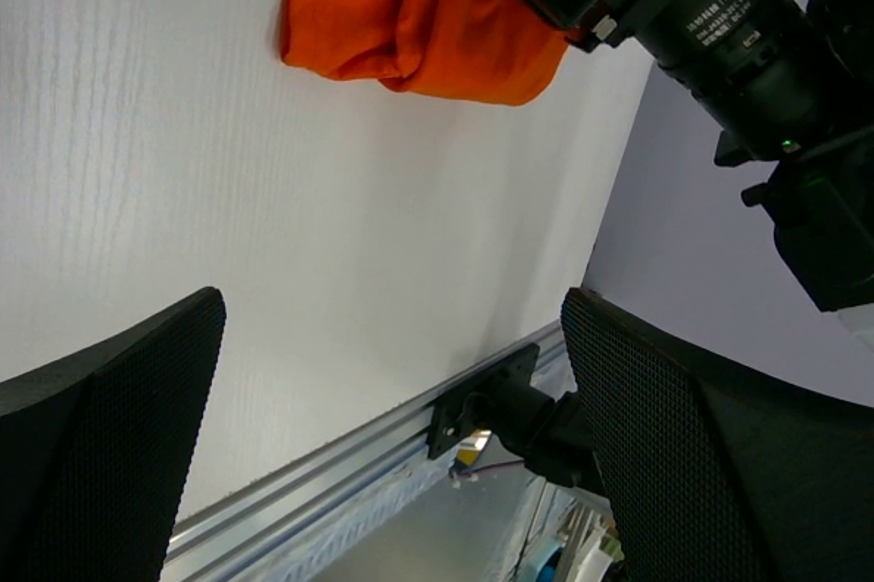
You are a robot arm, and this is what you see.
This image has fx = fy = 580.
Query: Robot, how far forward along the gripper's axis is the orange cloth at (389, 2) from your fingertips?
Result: 187mm
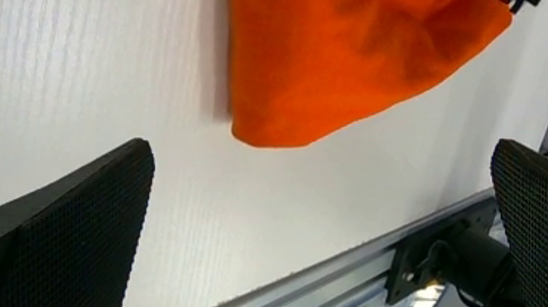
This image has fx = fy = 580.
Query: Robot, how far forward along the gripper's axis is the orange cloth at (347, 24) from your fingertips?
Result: 125mm
